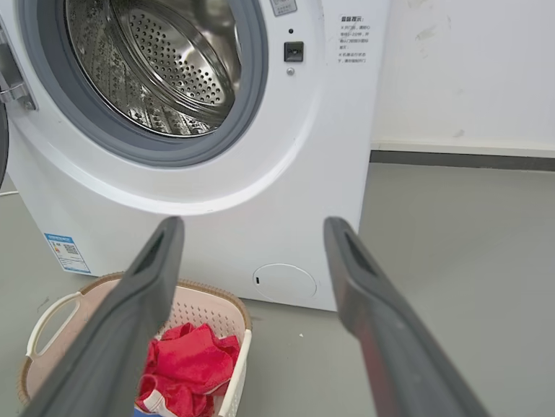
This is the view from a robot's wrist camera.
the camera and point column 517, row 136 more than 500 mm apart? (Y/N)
Y
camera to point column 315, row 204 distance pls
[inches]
roughly 20.4 in
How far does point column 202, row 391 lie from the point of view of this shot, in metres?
roughly 0.479 m
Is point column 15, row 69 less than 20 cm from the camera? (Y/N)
N
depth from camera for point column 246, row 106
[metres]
roughly 0.461 m
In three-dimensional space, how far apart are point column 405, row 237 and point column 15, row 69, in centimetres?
roughly 83.0 cm
